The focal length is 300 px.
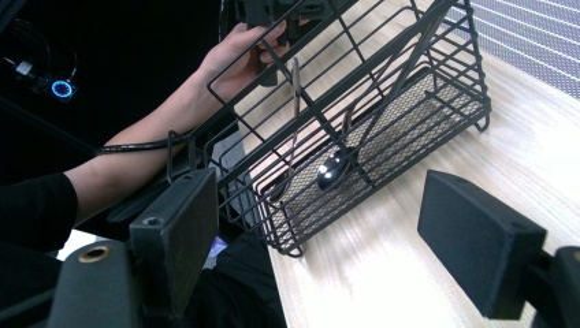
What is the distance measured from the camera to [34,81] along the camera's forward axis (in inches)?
37.28

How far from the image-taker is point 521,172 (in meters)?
0.21

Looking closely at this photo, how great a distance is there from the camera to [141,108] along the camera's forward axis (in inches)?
46.22

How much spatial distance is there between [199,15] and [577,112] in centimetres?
108.5

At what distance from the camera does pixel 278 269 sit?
0.29 meters

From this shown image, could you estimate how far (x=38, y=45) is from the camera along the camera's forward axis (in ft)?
3.02

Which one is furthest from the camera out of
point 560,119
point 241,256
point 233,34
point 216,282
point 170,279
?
point 241,256

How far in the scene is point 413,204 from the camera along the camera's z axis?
9.55 inches

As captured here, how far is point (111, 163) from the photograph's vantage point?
16.74 inches

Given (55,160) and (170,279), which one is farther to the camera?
(55,160)

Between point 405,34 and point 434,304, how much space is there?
17.2cm

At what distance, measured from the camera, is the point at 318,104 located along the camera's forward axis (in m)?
0.17

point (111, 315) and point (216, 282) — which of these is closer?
point (111, 315)

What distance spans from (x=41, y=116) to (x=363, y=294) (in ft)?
3.85

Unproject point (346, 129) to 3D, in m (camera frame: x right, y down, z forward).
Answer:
(0.050, -0.030, 0.261)

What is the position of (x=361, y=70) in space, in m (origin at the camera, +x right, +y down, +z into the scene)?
(0.040, -0.051, 0.163)

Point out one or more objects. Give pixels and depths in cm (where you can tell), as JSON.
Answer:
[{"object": "spoon bowl", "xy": [333, 168], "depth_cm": 25.4}, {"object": "basket", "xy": [382, 103]}]

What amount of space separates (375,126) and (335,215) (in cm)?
11.3
